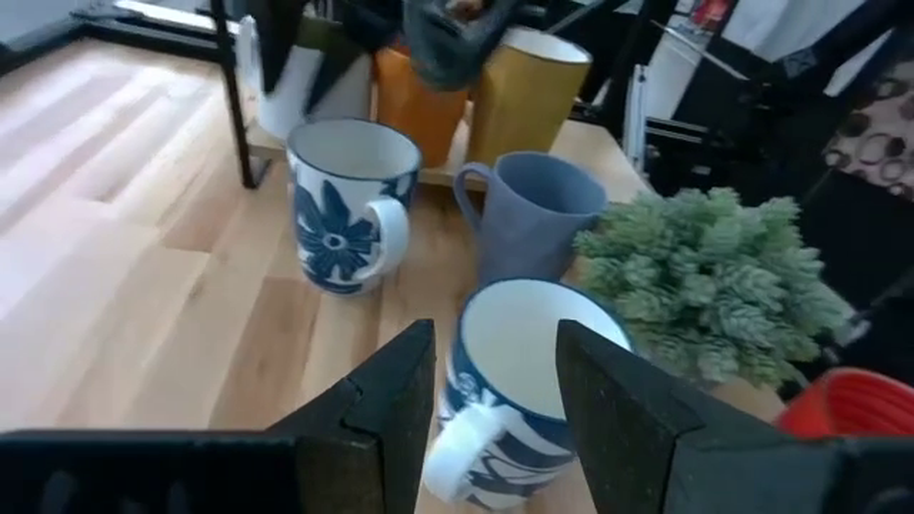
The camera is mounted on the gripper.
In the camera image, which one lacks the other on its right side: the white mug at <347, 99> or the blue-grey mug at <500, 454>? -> The blue-grey mug.
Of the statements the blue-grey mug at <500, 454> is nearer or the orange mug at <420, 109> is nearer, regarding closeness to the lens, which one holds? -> The blue-grey mug is nearer.
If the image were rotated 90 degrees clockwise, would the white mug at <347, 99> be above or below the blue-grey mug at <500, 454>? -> Above.
